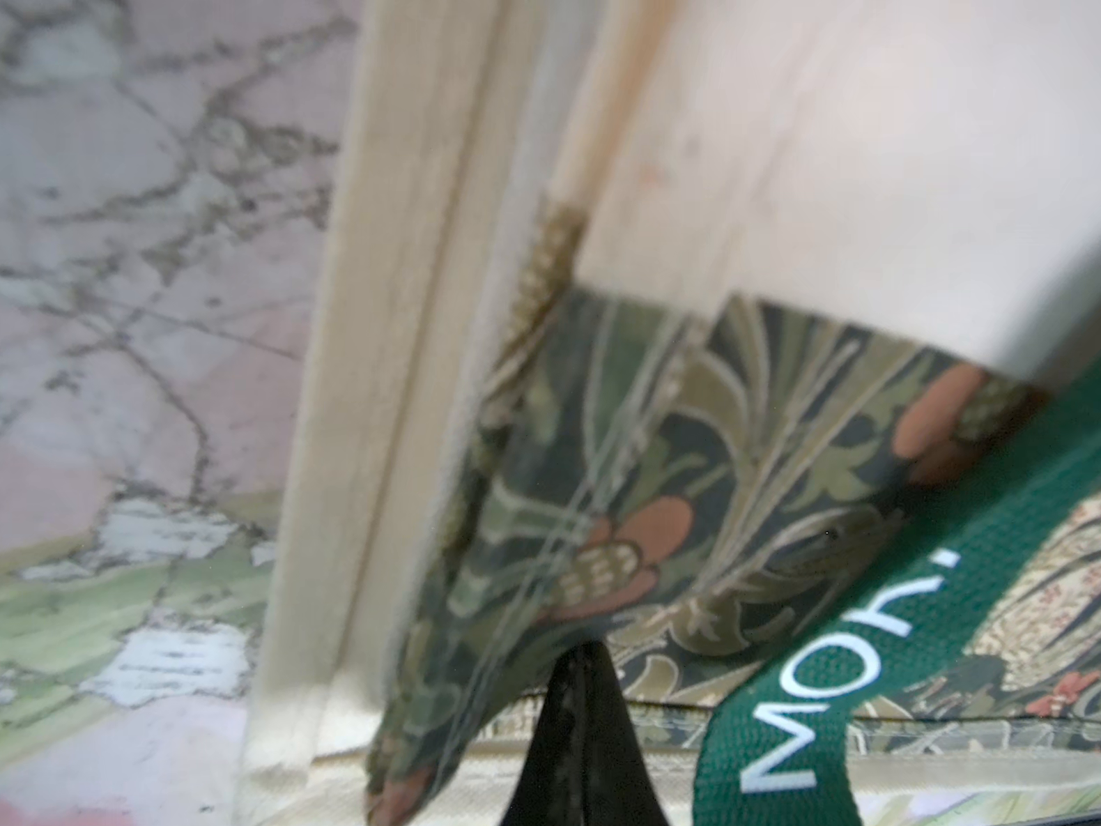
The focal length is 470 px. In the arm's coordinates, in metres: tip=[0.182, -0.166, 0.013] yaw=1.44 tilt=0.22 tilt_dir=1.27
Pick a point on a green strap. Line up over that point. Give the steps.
Green strap: pixel (770, 785)
Going straight down, the gripper lands at: (578, 650)
Error right in the picture: about 0.037 m
Error up in the picture: about -0.024 m
Picture right, in the arm's axes = (cos(yaw), sin(yaw)) = (cos(1.44), sin(1.44)) = (0.130, 0.991)
Picture up, in the arm's axes = (-sin(yaw), cos(yaw)) = (-0.991, 0.130)
Move = error right * picture right + error up * picture up = 0.037 * (0.130, 0.991) + (-0.024) * (-0.991, 0.130) = (0.029, 0.034) m
Goal = tip + move = (0.182, -0.166) + (0.029, 0.034) = (0.211, -0.132) m
Length of the move = sqrt(0.029^2 + 0.034^2) = 0.045 m
Lined up before moving (within 0.02 m)? 0.045 >= 0.02, so no
